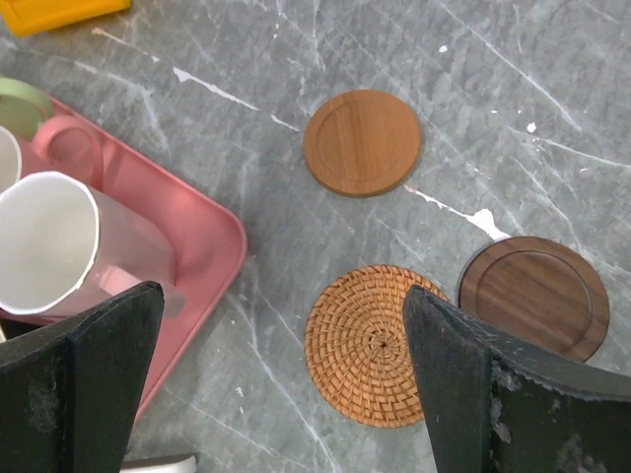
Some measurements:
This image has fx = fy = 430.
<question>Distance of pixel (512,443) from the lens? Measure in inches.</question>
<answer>About 2.9 inches.</answer>
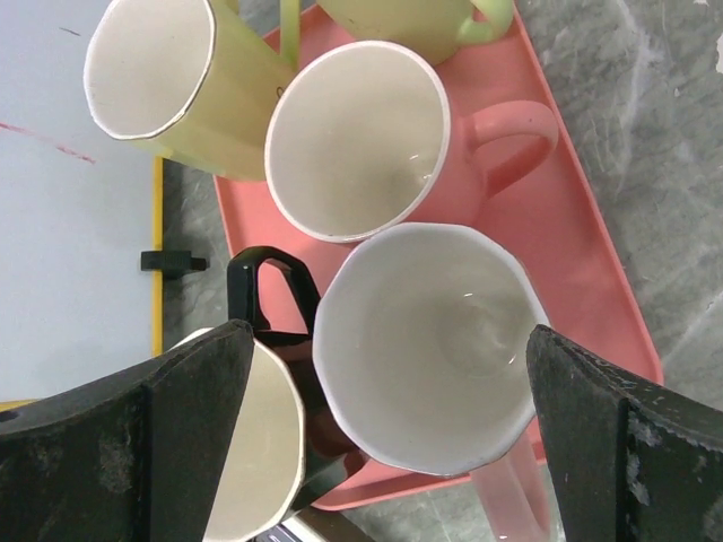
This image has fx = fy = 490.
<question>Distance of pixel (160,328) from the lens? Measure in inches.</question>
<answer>About 13.5 inches.</answer>
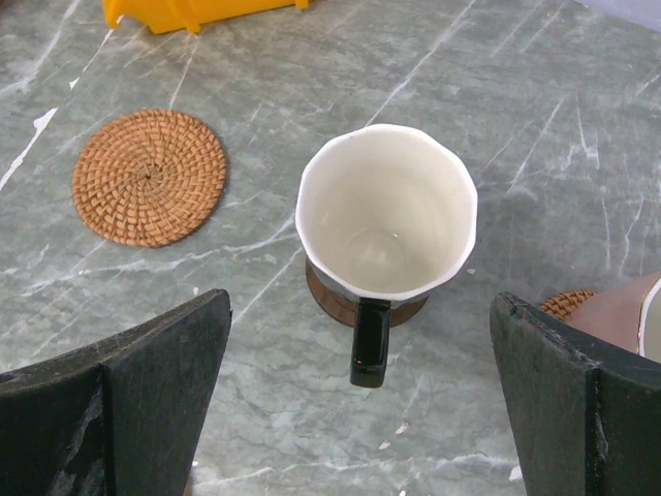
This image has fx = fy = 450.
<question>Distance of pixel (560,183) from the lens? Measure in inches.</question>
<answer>About 12.8 inches.</answer>
